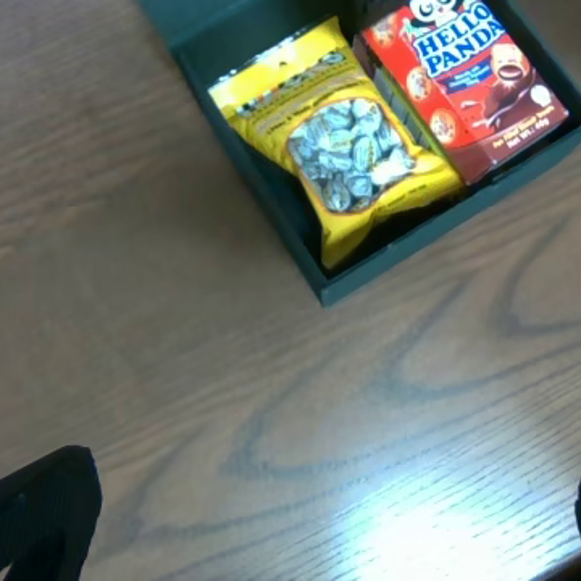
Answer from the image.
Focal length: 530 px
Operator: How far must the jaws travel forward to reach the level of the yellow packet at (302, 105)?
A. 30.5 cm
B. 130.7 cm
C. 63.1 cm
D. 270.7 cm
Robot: A.
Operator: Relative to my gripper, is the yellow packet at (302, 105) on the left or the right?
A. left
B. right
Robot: A.
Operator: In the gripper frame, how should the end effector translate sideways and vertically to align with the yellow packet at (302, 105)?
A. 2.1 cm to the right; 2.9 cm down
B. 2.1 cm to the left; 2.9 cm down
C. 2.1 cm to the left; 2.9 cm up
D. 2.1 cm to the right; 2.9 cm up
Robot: C.
